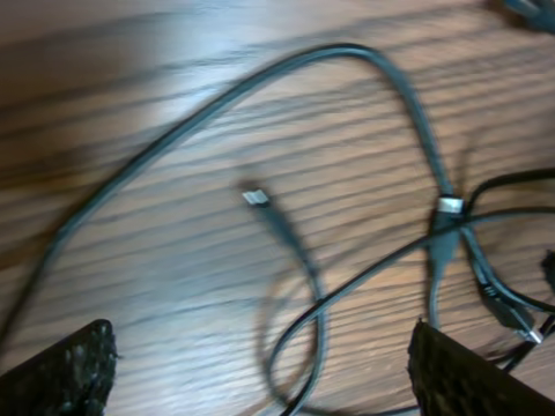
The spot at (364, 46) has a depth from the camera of 0.140 m.
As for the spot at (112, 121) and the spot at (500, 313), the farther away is the spot at (500, 313).
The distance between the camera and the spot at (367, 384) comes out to 0.202 m.
